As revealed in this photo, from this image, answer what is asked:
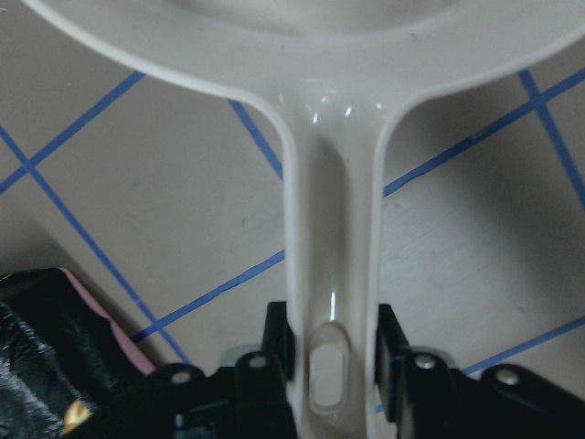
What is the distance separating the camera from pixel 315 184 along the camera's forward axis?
0.142 meters

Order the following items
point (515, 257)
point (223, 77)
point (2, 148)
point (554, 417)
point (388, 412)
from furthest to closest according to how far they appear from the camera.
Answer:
point (2, 148) > point (515, 257) > point (223, 77) > point (388, 412) > point (554, 417)

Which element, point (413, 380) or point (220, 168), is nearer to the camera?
point (413, 380)

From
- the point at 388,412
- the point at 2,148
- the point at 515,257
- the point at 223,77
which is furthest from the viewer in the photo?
the point at 2,148

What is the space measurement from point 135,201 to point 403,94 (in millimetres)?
385

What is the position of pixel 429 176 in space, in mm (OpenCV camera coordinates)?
(132, -42, 422)

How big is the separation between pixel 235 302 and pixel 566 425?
1.364ft

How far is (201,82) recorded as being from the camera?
134 millimetres

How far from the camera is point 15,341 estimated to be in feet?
1.462

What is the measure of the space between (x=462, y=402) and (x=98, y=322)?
1.567 feet

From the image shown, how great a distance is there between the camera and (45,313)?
0.460 meters

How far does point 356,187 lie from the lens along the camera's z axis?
139 mm

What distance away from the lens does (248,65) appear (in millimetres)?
147

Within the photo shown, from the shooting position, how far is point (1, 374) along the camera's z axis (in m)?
0.454

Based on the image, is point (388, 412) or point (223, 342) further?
point (223, 342)

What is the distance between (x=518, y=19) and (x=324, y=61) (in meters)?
0.068

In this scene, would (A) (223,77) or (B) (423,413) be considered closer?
(B) (423,413)

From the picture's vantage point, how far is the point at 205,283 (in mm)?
478

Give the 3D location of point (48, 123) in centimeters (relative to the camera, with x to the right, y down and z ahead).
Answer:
(-26.4, -10.1, 44.9)

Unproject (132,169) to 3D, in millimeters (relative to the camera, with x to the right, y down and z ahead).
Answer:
(-174, -52, 451)

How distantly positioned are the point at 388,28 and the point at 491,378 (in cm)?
12.7

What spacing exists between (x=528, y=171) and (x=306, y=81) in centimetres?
34.9

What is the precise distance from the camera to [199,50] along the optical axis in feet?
0.483
